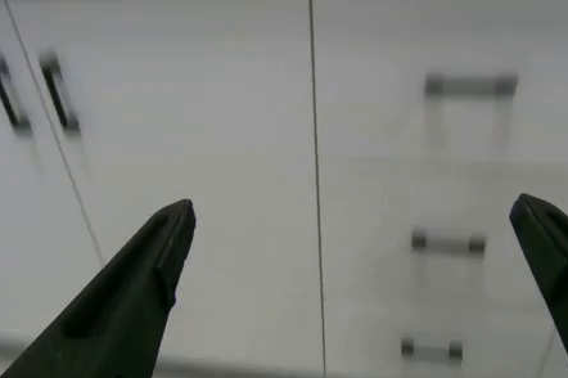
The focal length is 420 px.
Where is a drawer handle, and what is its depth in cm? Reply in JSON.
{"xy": [495, 88], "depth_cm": 48.7}
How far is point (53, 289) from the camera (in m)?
0.774
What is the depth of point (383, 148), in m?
0.543
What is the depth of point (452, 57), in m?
0.478
